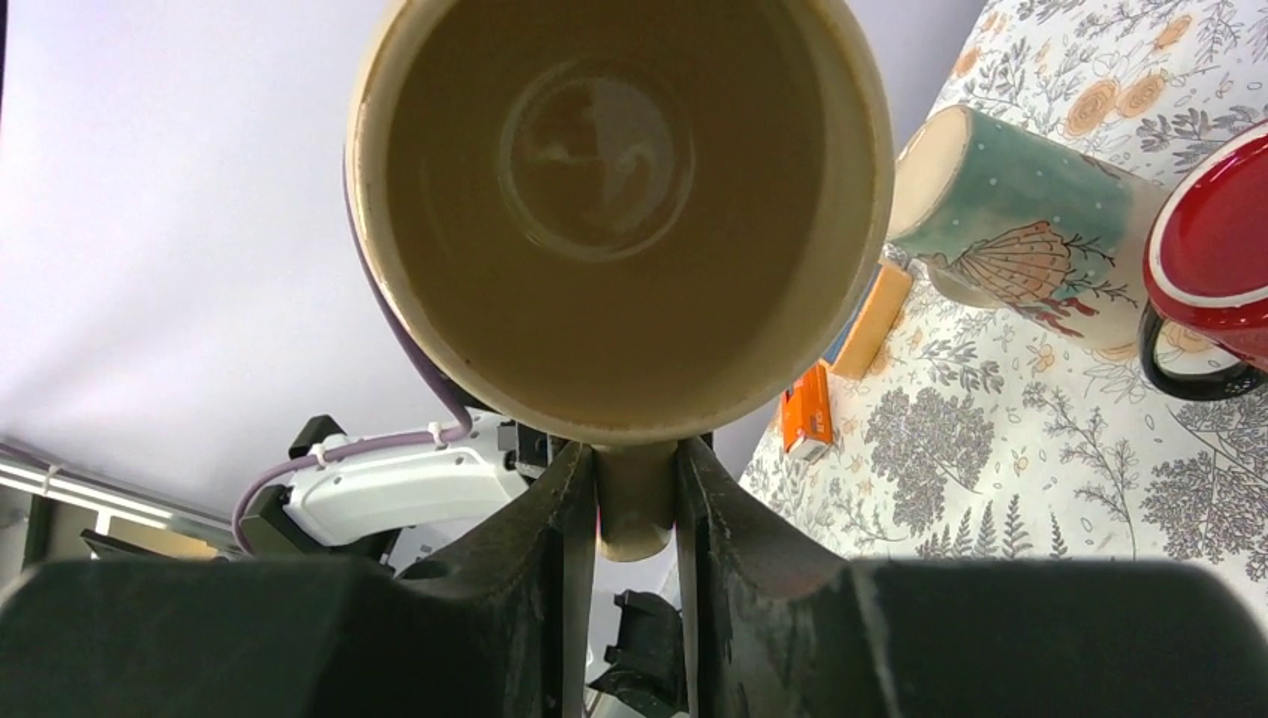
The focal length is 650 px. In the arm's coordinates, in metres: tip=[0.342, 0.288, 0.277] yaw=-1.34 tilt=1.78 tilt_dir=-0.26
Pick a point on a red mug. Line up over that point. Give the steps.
Red mug: at (1208, 238)
Spot straight below the gripper: right of the picture
Error right in the picture ≈ 0.114 m, after correcting for the viewing angle (in raw pixels, the point is left of the landing spot)
Error up in the picture ≈ 0.095 m
Picture right, in the arm's axes = (cos(yaw), sin(yaw)) = (cos(-1.34), sin(-1.34)) = (0.229, -0.973)
Picture up, in the arm's axes = (-sin(yaw), cos(yaw)) = (0.973, 0.229)
Move = error right × picture right + error up × picture up = 0.114 × (0.229, -0.973) + 0.095 × (0.973, 0.229) = (0.119, -0.089) m
New position = tip + move = (0.342, 0.288) + (0.119, -0.089) = (0.461, 0.199) m
Distance to move = √(0.119² + (-0.089)²) = 0.149 m
Already lined up (within 0.02 m)? 0.149 ≥ 0.02, so no
